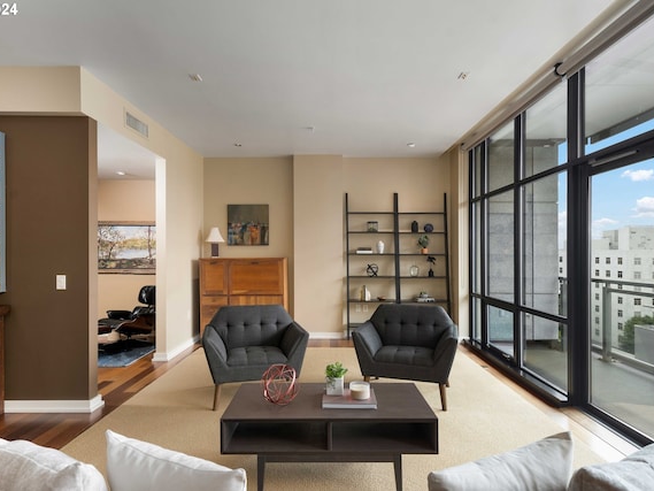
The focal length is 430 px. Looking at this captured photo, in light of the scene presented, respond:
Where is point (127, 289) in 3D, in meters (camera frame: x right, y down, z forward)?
(-3.72, 0.81, 7.98)

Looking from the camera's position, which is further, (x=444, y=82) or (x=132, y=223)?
(x=132, y=223)

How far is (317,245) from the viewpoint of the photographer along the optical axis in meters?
7.01

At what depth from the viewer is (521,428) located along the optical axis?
3.32 meters

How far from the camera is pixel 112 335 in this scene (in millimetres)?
6370

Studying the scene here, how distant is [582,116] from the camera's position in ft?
12.0

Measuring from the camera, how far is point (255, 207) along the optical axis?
7304 mm

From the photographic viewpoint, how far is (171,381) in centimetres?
467

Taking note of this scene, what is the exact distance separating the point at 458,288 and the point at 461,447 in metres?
3.99

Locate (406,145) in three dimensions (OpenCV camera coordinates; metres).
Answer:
(1.21, -1.52, 6.44)

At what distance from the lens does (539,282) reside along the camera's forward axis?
441 cm

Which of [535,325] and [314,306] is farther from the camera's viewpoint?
[314,306]

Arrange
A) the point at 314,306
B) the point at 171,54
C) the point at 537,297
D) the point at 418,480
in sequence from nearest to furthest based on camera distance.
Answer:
1. the point at 418,480
2. the point at 171,54
3. the point at 537,297
4. the point at 314,306

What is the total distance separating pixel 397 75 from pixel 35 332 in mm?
4019

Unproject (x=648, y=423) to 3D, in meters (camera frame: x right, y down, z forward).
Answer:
(2.29, 1.27, 2.99)

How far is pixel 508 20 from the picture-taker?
9.71ft

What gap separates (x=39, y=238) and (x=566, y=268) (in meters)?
4.81

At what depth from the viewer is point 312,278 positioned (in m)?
7.02

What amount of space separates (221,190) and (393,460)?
19.1ft

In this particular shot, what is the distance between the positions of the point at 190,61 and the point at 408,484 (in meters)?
3.55

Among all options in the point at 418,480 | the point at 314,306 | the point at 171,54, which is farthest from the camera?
the point at 314,306

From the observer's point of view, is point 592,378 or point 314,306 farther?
point 314,306

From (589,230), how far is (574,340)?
0.98 metres
